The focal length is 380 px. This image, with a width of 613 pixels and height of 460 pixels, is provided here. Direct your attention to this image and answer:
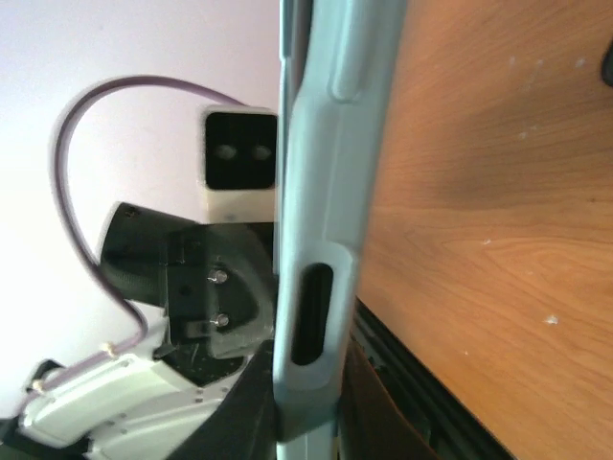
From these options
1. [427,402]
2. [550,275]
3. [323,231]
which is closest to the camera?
[323,231]

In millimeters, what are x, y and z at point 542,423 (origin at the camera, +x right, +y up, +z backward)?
(143, -118, -225)

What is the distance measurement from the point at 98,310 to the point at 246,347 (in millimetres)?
644

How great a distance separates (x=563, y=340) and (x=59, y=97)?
29.32 inches

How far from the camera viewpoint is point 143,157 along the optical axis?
0.650 metres

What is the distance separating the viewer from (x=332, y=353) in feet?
0.219

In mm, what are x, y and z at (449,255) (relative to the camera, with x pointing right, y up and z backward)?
(132, -25, -344)

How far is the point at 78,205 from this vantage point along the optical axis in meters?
0.648

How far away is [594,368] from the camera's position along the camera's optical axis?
0.196 metres

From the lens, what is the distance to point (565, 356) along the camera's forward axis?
0.213m

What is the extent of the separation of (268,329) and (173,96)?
606mm

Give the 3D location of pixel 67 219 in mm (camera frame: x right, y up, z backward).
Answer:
(-420, 15, -654)

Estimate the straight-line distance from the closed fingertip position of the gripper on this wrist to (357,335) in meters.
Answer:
0.477

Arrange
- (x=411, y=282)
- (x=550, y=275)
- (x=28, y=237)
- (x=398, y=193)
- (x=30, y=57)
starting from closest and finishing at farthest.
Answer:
(x=550, y=275) < (x=411, y=282) < (x=398, y=193) < (x=30, y=57) < (x=28, y=237)

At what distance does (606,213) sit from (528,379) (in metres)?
0.115

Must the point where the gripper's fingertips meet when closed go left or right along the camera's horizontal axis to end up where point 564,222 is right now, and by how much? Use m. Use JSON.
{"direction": "right", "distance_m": 0.154}

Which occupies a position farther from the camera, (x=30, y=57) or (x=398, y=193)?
(x=30, y=57)

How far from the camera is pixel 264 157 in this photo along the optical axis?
19.9cm

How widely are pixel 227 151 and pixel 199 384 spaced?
0.760 ft

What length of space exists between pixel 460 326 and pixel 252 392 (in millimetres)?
294

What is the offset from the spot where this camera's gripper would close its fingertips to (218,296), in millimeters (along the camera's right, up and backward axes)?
(-43, 0, -84)

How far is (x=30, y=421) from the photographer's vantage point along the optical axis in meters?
0.345

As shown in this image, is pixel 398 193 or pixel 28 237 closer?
pixel 398 193

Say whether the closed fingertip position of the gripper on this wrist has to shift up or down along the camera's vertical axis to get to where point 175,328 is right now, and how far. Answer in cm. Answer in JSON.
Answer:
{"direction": "down", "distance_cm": 2.2}

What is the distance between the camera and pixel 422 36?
1.462 feet

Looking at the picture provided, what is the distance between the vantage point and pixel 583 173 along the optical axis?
0.701 ft

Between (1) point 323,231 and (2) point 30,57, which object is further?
(2) point 30,57
